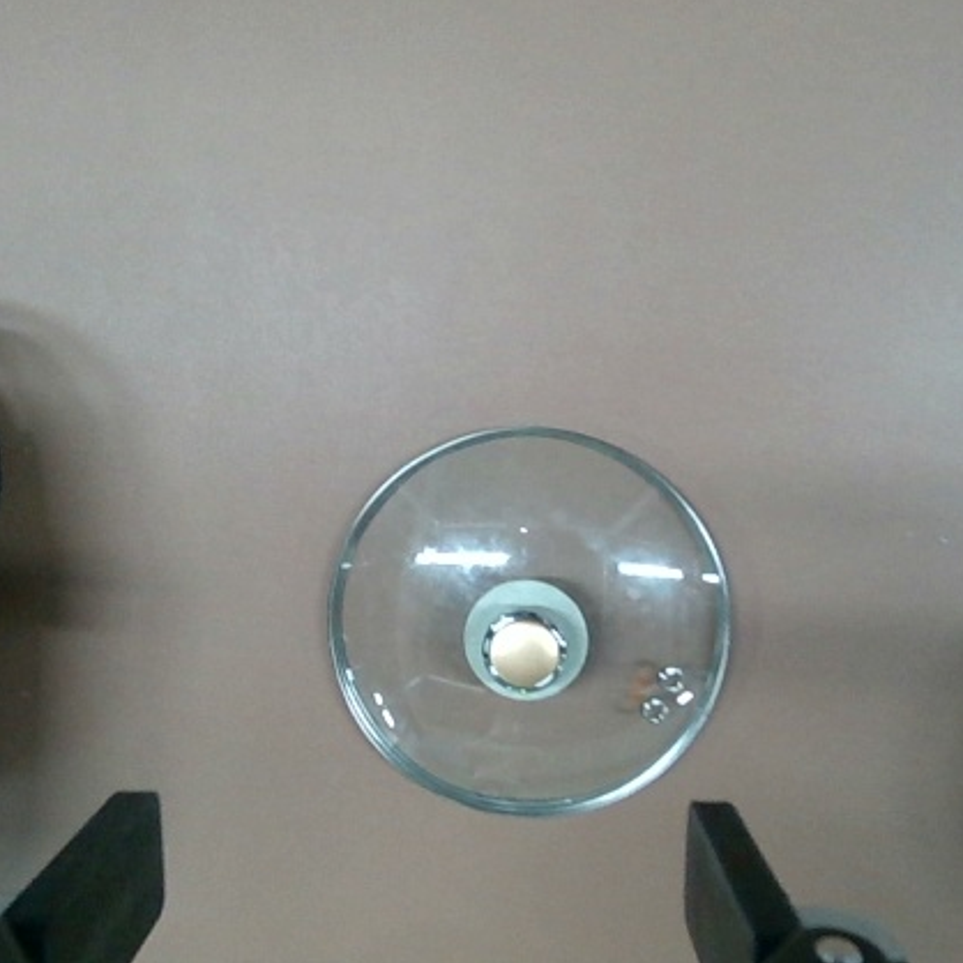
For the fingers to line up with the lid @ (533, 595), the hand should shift 3.9cm to the right.
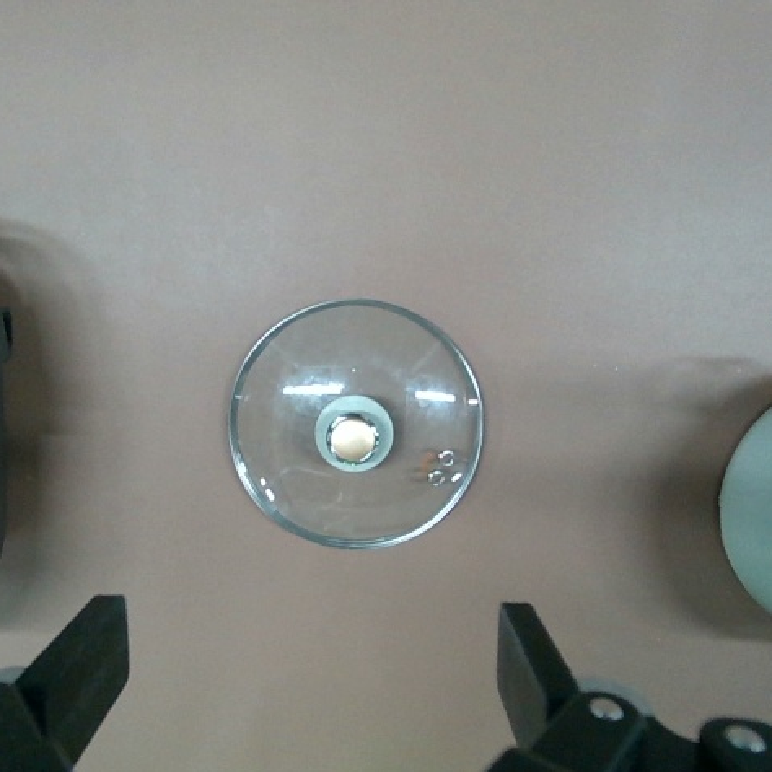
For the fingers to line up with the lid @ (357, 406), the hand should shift 1.3cm to the right.
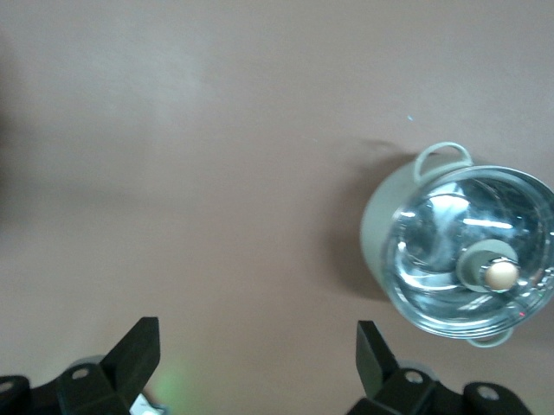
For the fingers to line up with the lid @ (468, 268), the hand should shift 23.8cm to the right.
